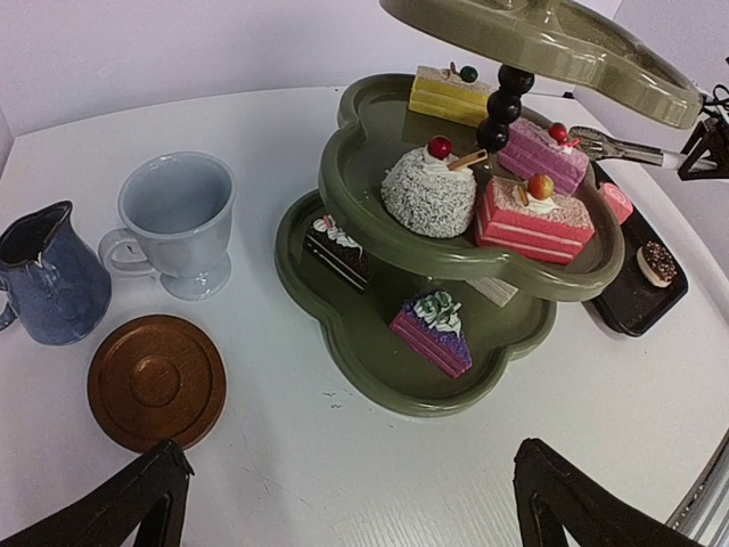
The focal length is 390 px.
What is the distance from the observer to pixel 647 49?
0.17 meters

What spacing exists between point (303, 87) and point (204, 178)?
327mm

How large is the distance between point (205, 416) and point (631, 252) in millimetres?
570

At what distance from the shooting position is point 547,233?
0.646 feet

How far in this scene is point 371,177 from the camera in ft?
0.78

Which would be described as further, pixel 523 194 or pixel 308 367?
pixel 308 367

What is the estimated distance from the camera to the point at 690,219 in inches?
24.03

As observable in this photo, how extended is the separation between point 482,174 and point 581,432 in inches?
10.07

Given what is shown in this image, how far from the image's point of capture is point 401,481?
253 mm

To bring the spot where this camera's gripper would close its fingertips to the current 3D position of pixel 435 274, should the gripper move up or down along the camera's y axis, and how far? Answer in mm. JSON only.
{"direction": "up", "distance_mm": 49}

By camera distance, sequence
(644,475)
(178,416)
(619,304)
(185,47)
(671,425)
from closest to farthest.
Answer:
1. (178,416)
2. (644,475)
3. (671,425)
4. (619,304)
5. (185,47)

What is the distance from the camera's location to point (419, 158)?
0.21m

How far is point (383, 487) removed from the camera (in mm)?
248

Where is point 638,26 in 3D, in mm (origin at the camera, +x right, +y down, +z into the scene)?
(632, -532, 581)

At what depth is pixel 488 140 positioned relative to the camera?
241 mm

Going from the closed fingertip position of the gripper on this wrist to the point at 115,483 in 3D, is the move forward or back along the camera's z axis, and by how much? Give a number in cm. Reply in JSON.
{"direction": "back", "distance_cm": 2.9}

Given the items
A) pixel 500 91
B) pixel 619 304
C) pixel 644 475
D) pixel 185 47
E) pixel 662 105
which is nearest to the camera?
pixel 662 105

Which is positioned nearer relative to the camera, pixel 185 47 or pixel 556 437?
pixel 556 437

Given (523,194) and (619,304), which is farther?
(619,304)

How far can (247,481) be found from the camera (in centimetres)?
23.3

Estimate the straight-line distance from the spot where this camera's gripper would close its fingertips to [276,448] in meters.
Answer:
0.18

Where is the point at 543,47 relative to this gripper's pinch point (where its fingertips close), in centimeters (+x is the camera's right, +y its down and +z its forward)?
(7.1, -13.4, 2.3)

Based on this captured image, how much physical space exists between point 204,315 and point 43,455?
0.592ft

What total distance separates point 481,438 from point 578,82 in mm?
264

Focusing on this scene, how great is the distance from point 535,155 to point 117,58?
0.51 metres

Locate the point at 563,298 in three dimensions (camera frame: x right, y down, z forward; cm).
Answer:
(12.0, 1.8, 19.8)

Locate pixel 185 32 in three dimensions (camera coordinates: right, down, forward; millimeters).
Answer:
(-222, -308, 412)
